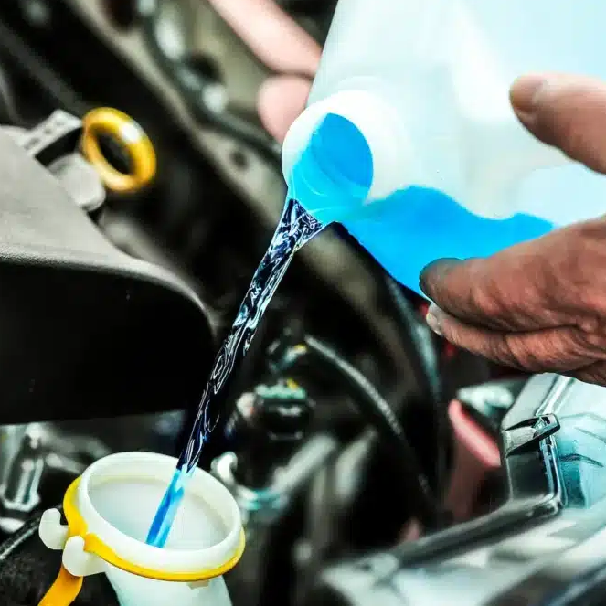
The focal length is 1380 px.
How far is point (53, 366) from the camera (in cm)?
53.4
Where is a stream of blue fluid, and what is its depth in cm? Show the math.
Location: (233, 354)
Edges: (152, 544), (298, 202)
Apparent size = √((298 - 152)² + (544 - 202)²) = 372 px
Real size ≈ 13.9 cm
Distance = focal length × real size / apparent size = 1380 × 13.9 / 372 = 51.6 cm
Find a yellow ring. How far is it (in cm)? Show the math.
Location: (122, 563)
Edges: (67, 524), (224, 574)
Apparent size = √((224 - 67)² + (574 - 524)²) = 165 px
Real size ≈ 5.5 cm
Distance = focal length × real size / apparent size = 1380 × 5.5 / 165 = 46.0 cm
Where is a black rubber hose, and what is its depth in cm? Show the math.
Location: (386, 433)
Edges: (309, 335), (440, 525)
Apparent size = √((440 - 309)² + (525 - 335)²) = 231 px
Real size ≈ 10.6 cm
Distance = focal length × real size / apparent size = 1380 × 10.6 / 231 = 63.3 cm
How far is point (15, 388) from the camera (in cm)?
52.7
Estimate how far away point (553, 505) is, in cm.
49.3
